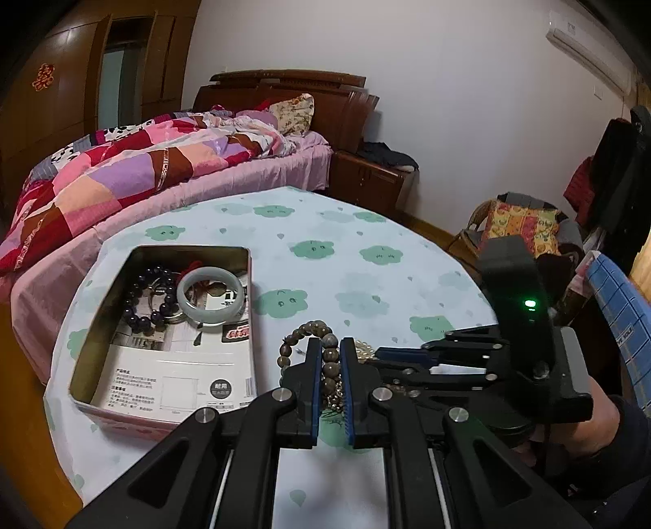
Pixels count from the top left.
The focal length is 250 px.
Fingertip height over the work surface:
9 centimetres.
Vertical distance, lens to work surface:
20 centimetres.
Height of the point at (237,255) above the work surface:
3 centimetres.
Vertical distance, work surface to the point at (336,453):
0 centimetres.
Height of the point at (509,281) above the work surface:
16 centimetres.
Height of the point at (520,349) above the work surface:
14 centimetres.
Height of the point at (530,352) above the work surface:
14 centimetres.
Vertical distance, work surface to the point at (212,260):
2 centimetres.
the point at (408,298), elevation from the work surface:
0 centimetres.
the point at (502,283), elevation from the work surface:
16 centimetres.
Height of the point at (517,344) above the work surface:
14 centimetres.
